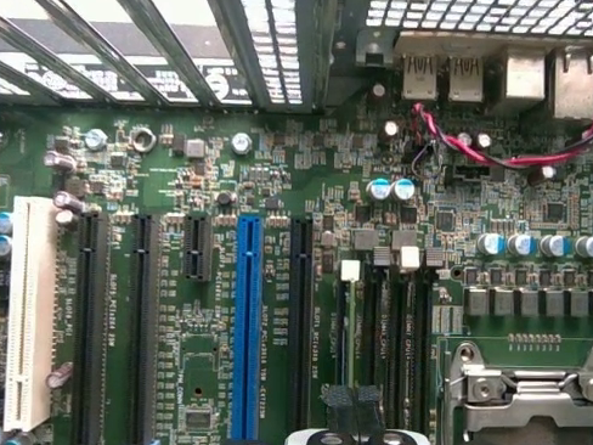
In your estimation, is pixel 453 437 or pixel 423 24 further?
pixel 453 437

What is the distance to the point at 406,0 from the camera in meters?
0.140

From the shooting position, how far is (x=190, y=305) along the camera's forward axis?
7.64 inches

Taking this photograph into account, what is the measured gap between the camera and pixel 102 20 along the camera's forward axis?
4.82 inches

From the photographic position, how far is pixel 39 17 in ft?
0.407

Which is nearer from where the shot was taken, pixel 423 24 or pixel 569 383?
pixel 423 24

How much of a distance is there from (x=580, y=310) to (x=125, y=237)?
18.4 centimetres

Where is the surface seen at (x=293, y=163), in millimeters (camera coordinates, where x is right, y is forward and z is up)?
(-1, 195, 24)

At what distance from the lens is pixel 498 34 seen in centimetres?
15.8

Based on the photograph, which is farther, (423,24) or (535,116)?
(535,116)

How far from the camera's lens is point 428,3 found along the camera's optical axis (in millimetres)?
141

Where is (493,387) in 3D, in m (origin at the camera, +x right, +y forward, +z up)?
(0.078, 0.183, -0.065)

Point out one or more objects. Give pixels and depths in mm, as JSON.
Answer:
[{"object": "motherboard", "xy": [305, 289], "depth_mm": 186}]

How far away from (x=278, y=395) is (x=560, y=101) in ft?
0.504

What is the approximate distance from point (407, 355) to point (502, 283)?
49mm

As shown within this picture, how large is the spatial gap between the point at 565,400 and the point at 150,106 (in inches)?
7.97

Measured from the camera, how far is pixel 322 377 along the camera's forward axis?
0.192 metres

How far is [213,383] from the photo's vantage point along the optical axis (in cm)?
19.3
